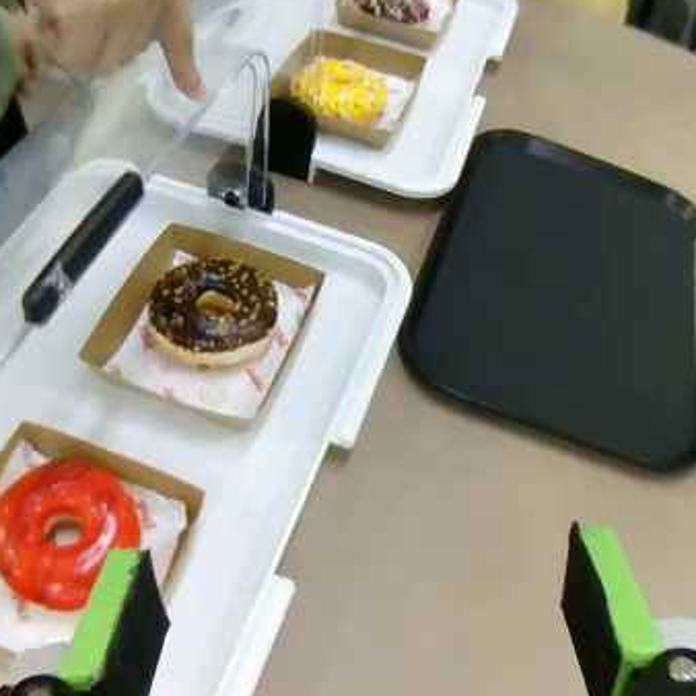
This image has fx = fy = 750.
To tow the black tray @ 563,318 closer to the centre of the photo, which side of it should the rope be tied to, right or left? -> left
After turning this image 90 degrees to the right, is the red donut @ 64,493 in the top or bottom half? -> top
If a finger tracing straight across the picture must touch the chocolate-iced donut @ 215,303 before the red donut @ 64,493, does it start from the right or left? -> right
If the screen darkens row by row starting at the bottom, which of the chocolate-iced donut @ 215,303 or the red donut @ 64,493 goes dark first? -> the red donut
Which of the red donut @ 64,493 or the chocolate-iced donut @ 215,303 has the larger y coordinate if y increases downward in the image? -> the red donut
